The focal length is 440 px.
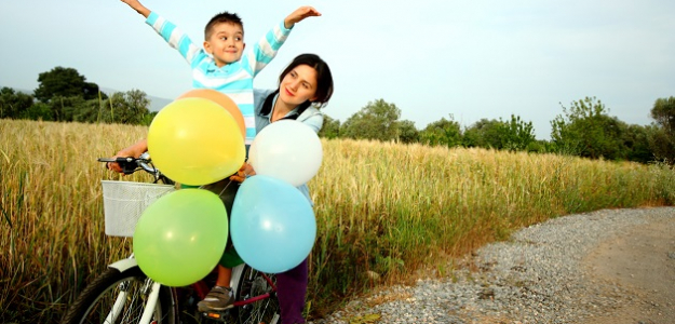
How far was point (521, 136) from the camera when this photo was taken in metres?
13.8

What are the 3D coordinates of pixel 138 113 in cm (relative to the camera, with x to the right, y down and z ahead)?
(-180, -44, 400)

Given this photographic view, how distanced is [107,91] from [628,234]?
7148 millimetres

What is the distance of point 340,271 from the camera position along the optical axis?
354cm

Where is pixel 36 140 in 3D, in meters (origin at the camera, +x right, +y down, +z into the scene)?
(-3.08, -0.22, 4.52)

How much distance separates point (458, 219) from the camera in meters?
5.19

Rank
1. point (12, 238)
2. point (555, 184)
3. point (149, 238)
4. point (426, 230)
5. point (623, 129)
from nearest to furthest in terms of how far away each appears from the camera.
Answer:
point (149, 238) < point (12, 238) < point (426, 230) < point (555, 184) < point (623, 129)

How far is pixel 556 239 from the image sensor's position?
5.94m

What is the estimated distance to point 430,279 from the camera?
399cm

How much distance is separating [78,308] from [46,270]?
1188 millimetres

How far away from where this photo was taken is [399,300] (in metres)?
3.45

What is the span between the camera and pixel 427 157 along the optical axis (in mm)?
8211

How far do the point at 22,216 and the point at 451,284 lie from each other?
10.7 ft

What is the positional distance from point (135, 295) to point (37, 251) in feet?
3.28

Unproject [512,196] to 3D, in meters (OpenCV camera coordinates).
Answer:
(2.81, 0.55, 7.08)

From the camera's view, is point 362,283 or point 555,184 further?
point 555,184

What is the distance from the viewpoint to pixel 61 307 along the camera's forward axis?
246 cm

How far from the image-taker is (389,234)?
4.26 m

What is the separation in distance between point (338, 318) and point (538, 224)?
16.5ft

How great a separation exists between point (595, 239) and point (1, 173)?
671 centimetres

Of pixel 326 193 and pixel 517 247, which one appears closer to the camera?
pixel 326 193

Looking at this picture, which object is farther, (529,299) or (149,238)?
(529,299)

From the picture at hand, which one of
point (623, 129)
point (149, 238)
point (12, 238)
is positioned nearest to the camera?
point (149, 238)
